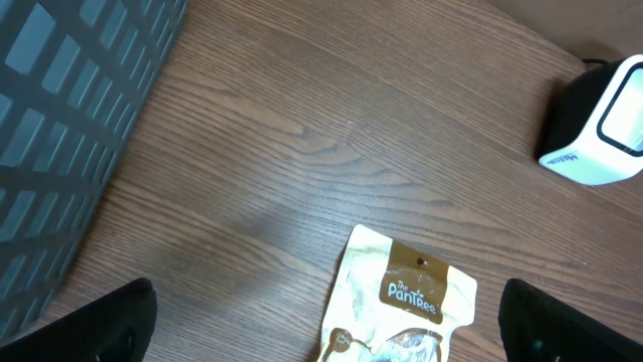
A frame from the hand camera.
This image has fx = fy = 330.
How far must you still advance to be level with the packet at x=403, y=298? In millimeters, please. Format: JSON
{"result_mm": 176}
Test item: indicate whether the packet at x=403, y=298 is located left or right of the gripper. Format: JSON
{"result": "right"}
